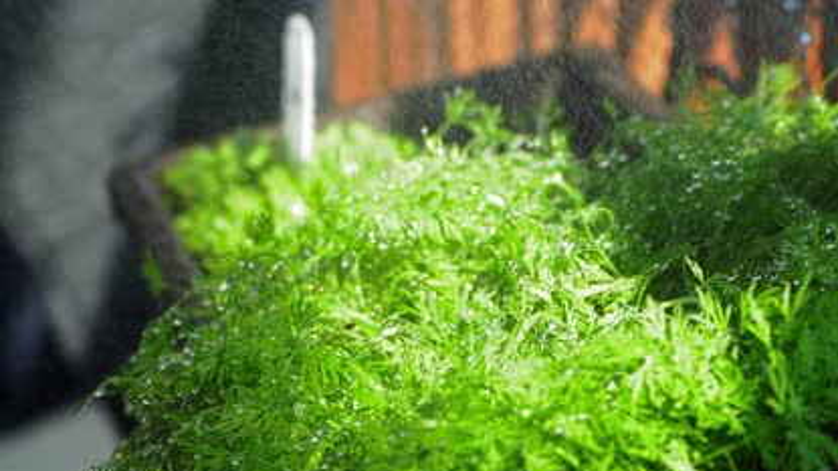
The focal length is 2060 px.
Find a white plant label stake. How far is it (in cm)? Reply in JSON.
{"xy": [299, 87], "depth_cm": 120.5}
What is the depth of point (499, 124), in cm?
105.5
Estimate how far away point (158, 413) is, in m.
0.886
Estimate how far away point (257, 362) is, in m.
0.864
